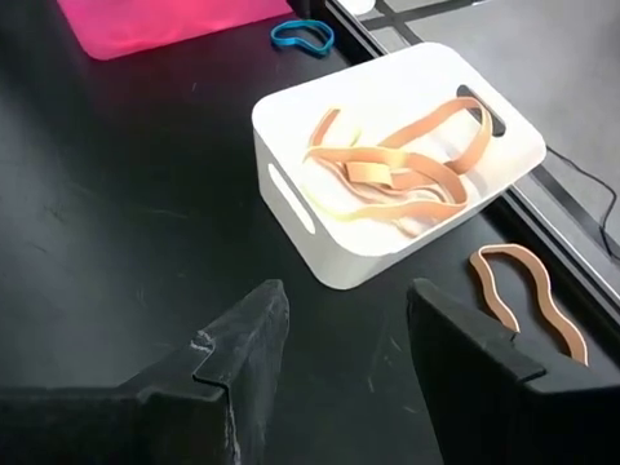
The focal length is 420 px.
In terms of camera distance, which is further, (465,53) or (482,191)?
(465,53)

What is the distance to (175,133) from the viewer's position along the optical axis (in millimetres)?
367

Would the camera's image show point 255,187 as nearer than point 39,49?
Yes

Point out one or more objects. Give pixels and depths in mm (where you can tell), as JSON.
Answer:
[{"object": "white basket", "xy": [399, 160], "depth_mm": 354}, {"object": "tan band", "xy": [528, 297]}]

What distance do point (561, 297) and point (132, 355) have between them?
0.34 meters

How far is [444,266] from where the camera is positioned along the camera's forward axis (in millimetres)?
346

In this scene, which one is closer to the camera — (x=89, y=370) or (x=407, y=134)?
(x=89, y=370)

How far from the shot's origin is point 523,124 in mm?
325

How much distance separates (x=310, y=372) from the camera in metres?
0.29

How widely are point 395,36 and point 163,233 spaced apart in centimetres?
186.8

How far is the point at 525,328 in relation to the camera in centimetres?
33.0

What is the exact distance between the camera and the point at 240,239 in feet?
1.07

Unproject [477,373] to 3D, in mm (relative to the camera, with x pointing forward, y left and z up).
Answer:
(70, -28, -24)

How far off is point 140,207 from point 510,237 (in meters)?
0.31

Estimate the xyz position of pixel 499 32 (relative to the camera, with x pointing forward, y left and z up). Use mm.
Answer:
(2033, -929, 980)

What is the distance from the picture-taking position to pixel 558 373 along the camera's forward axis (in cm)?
6.1

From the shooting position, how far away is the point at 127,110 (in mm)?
371

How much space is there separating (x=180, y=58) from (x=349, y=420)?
0.36m
